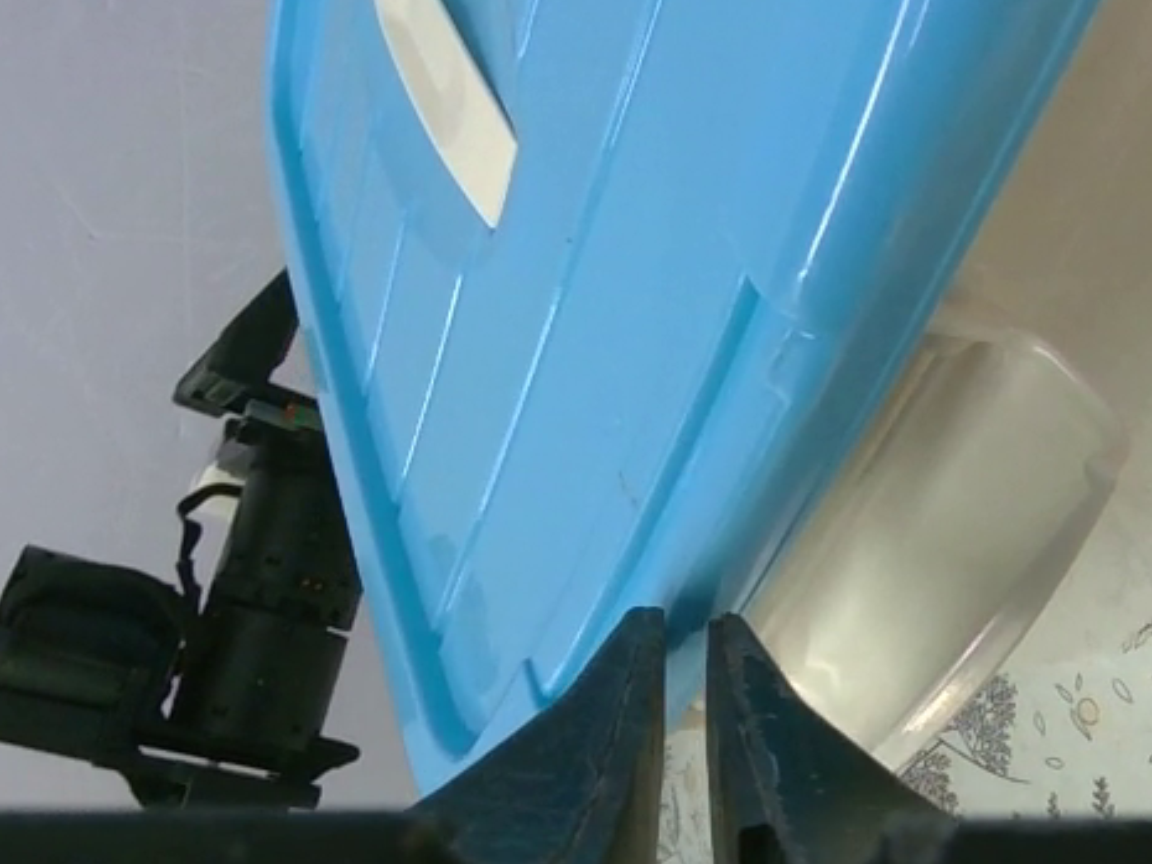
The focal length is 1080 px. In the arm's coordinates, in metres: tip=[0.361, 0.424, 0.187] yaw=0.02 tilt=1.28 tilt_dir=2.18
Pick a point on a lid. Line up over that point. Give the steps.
Lid: pixel (655, 115)
Where the gripper would land: (931, 625)
Gap right in the image ≈ -0.008 m
Gap up in the image ≈ 0.077 m
Image right, in the arm's axes = (cos(yaw), sin(yaw)) = (cos(0.02), sin(0.02)) = (1.000, 0.020)
Image up, in the arm's axes = (-sin(yaw), cos(yaw)) = (-0.020, 1.000)
Move = gap right × image right + gap up × image up = -0.008 × (1.000, 0.020) + 0.077 × (-0.020, 1.000) = (-0.010, 0.077) m
Target = tip + move = (0.361, 0.424) + (-0.010, 0.077) = (0.351, 0.501) m
Length of the move = √((-0.010)² + 0.077²) = 0.078 m
Lined up before the move (within 0.02 m)? 0.078 ≥ 0.02, so no
